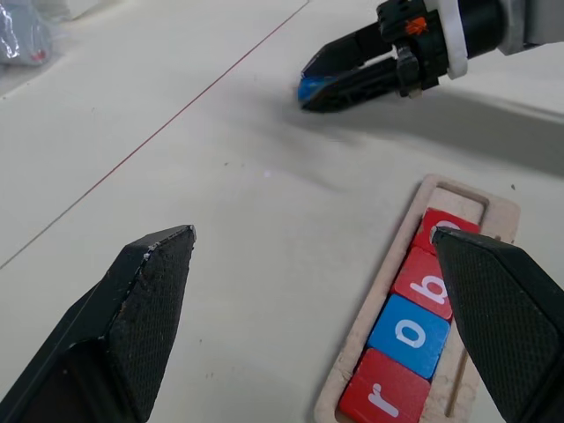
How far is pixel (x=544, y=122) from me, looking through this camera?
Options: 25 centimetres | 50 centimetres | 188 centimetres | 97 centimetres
25 centimetres
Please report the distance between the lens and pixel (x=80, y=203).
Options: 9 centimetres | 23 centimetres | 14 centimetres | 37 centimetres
23 centimetres
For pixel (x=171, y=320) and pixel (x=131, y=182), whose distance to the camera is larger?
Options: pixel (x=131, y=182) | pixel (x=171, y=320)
pixel (x=131, y=182)
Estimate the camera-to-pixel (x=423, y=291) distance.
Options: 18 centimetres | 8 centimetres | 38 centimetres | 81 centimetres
18 centimetres
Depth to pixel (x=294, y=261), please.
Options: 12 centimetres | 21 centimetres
21 centimetres
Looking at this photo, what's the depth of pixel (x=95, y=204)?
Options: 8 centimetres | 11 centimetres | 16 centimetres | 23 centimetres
23 centimetres
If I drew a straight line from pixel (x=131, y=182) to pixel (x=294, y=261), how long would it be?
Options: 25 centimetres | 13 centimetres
13 centimetres
